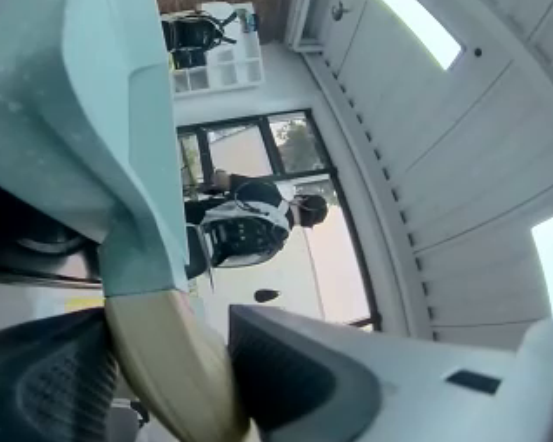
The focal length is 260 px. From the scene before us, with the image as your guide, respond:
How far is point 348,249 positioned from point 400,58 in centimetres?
198.4

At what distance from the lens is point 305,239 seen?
3018 mm

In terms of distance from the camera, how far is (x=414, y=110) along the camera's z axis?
2329 millimetres

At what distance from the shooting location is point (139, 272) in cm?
7.8

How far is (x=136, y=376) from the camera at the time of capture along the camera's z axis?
71 millimetres

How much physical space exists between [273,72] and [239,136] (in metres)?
1.071

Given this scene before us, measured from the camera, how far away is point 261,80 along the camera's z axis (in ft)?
9.923

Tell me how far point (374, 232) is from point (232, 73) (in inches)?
94.25

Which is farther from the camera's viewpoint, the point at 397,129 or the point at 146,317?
the point at 397,129

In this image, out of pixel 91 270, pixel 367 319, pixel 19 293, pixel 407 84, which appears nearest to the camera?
pixel 19 293

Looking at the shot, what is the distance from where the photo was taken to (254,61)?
9.511 feet

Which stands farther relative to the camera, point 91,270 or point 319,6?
point 319,6

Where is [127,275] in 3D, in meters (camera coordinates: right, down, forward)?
(-0.046, 0.020, 0.076)

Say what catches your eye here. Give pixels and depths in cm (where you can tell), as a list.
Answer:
- handle (150, 326): 7.5 cm
- pan (54, 63)

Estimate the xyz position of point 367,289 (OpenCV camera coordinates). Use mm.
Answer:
(989, 731, 2976)

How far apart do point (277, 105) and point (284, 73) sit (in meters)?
0.541

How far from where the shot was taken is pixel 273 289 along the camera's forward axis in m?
2.771

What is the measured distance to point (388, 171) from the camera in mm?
2919
